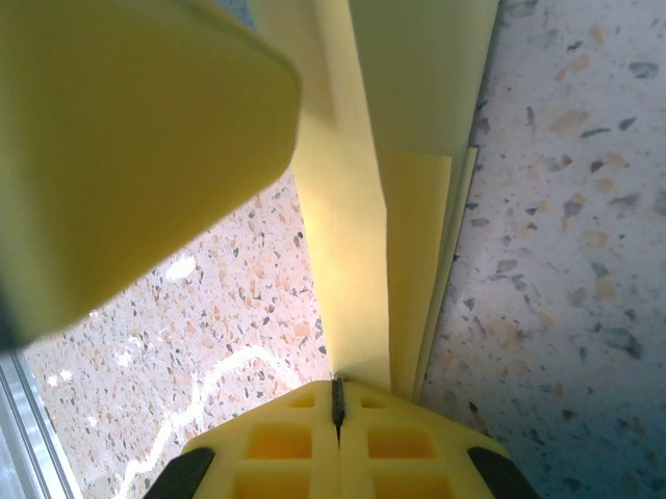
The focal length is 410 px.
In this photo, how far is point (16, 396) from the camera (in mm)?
234

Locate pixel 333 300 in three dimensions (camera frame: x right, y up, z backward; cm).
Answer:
(0.0, -1.1, -9.2)

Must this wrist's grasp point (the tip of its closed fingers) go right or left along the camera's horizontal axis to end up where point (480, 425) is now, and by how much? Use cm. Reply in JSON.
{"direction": "right", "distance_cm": 2.7}

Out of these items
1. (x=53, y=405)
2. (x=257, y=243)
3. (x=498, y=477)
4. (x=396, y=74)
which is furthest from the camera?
(x=53, y=405)

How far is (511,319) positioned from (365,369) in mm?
33

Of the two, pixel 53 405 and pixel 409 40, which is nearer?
pixel 409 40

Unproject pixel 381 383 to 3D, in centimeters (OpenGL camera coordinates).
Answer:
(1.0, -2.8, -8.8)

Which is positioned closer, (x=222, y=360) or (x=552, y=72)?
(x=552, y=72)

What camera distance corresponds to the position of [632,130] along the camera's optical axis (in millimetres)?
60

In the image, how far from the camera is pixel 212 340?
123 millimetres

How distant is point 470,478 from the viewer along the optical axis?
0.181ft

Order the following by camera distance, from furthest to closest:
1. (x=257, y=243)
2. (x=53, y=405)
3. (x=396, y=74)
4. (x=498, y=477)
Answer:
1. (x=53, y=405)
2. (x=257, y=243)
3. (x=396, y=74)
4. (x=498, y=477)

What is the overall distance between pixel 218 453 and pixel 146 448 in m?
0.115

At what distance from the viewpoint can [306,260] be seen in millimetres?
99

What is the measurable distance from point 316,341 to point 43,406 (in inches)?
7.70

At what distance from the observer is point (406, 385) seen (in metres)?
0.085

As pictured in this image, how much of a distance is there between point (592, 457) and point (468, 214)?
46mm

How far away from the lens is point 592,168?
0.064 meters

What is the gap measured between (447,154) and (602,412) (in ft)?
0.166

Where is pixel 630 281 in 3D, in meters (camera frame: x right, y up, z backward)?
(0.046, -0.004, -0.062)

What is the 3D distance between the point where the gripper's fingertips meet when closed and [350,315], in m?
0.021

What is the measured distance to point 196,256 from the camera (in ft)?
0.407

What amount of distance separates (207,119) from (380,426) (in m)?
0.056

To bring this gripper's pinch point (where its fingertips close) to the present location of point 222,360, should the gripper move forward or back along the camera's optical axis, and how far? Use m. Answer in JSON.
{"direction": "forward", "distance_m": 0.029}

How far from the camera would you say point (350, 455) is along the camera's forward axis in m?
0.061

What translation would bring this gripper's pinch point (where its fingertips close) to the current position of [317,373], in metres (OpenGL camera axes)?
(-0.005, 0.005, -0.007)

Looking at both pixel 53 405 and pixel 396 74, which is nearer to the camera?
pixel 396 74
